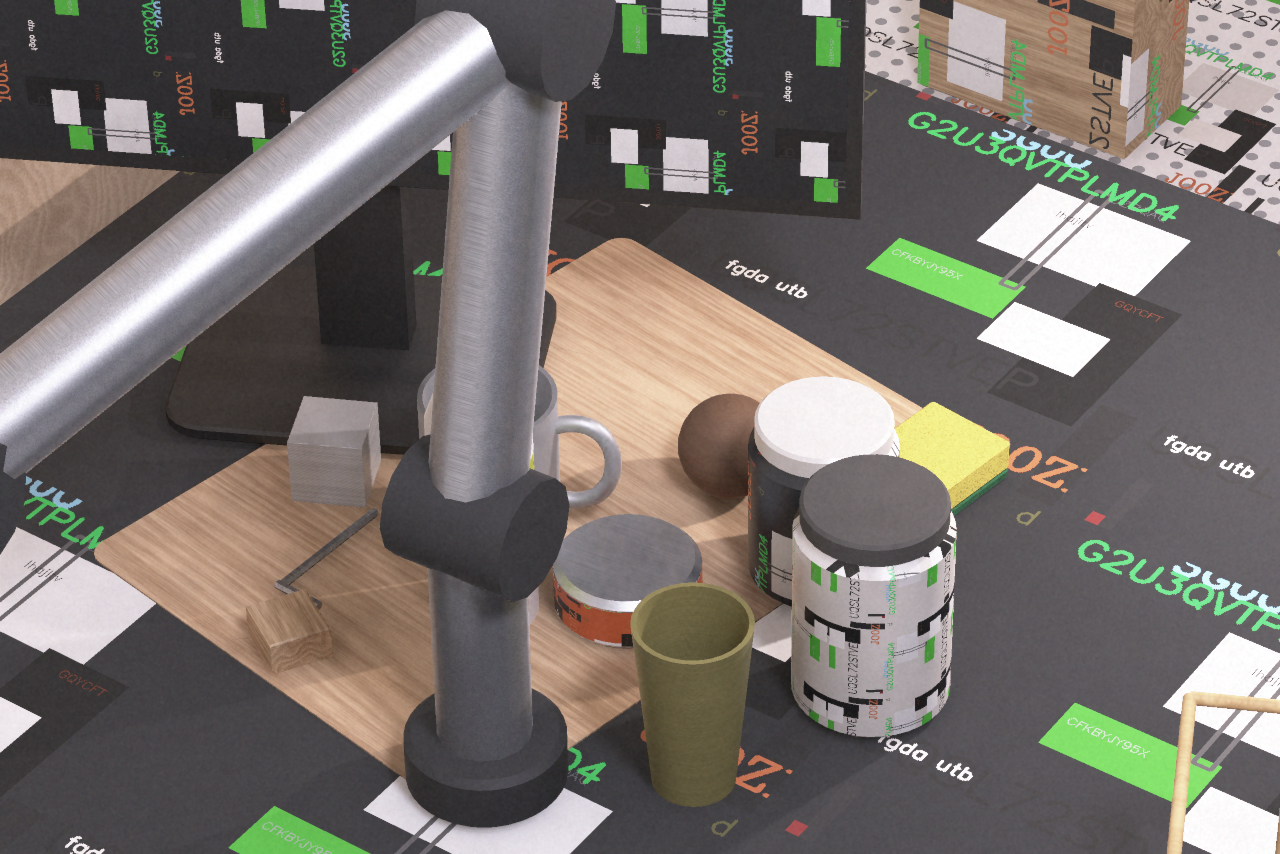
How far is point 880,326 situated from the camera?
2725 millimetres

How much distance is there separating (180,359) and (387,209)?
0.581ft

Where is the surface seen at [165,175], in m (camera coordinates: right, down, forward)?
(-0.324, -0.172, 3.008)

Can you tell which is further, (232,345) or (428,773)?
(232,345)

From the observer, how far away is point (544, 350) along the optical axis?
2695mm

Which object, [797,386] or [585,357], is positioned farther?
[585,357]

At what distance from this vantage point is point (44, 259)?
2.926 m

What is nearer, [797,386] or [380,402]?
[797,386]

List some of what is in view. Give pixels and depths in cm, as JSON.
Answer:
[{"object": "cube", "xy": [334, 451], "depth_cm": 256.8}, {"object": "ball", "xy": [718, 444], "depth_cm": 255.4}]

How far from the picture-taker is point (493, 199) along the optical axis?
2.177m

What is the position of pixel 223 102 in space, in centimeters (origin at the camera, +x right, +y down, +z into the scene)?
(-24.4, -19.0, 258.5)

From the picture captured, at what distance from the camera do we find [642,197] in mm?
2586

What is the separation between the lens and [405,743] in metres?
2.384

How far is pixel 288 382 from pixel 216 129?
16.9cm

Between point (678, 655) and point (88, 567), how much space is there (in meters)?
0.382

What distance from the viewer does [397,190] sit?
103.15 inches

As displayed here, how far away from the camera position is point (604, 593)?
8.120 feet

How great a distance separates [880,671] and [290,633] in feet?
1.103
